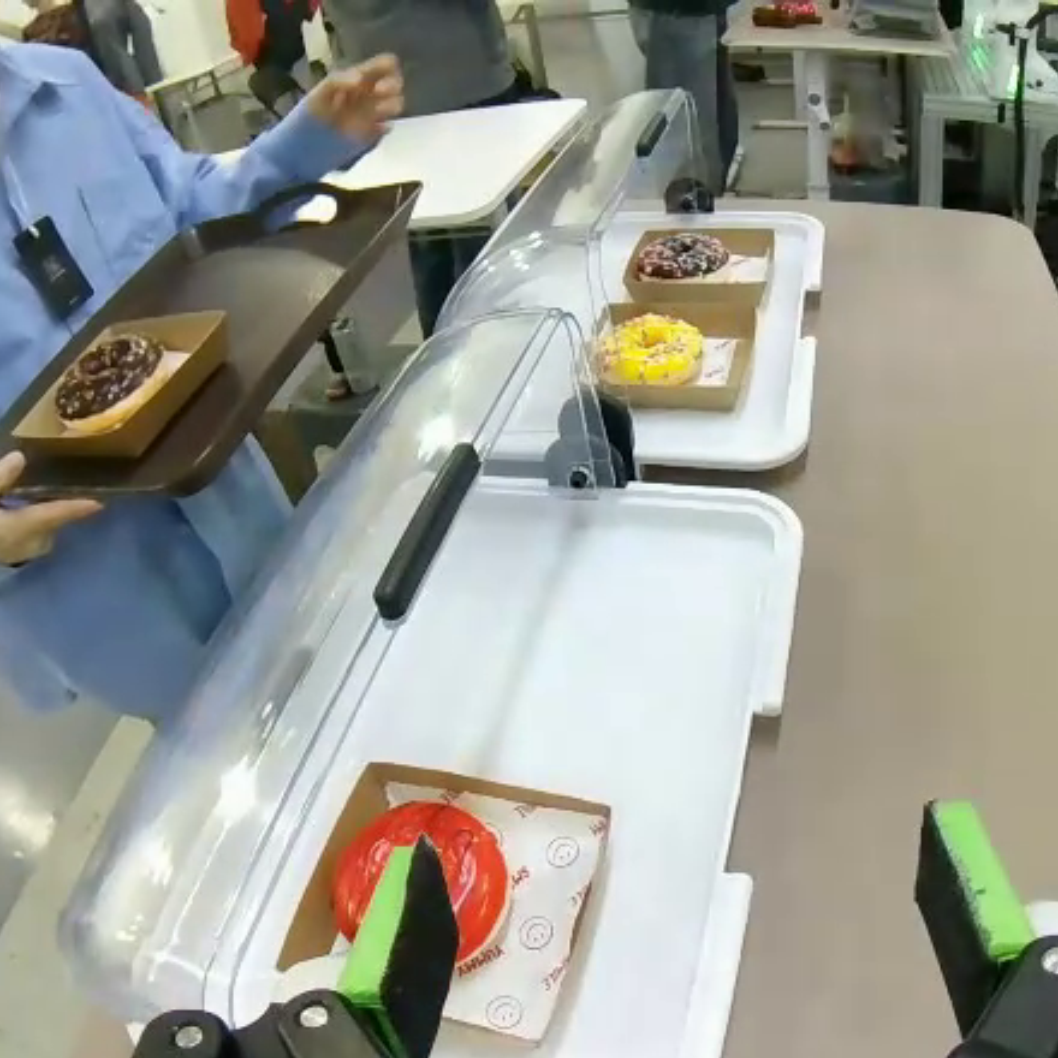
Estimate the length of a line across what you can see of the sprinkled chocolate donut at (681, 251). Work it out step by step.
Actual size ≈ 9.6 cm
Edge pixels: (633, 256), (729, 256)
Size in the image = 729 - 633 = 96 px
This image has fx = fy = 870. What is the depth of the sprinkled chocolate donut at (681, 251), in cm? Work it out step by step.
Depth = focal length * actual size / size in the image = 870 * 9.6 / 96 = 87.0 cm
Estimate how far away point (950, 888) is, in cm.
12.8
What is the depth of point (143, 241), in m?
0.61
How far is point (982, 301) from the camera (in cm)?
78.4
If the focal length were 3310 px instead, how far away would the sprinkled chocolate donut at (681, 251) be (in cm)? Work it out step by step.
Depth = focal length * actual size / size in the image = 3310 * 9.6 / 96 = 331.0 cm
